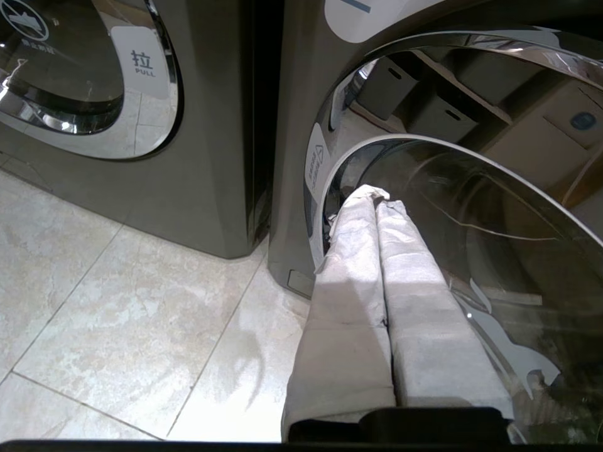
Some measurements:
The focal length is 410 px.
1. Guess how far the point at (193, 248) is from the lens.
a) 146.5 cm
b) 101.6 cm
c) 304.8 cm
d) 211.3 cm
b
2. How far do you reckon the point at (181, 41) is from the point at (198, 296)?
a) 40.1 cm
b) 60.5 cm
b
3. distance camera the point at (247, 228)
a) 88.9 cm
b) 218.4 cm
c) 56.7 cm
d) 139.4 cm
a
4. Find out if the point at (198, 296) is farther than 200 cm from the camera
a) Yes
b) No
b
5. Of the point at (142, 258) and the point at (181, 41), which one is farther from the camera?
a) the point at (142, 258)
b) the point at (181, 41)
a
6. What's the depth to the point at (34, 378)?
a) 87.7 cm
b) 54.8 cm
a
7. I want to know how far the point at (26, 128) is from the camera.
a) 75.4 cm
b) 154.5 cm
a
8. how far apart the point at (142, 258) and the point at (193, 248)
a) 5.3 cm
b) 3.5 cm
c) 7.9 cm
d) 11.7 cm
d
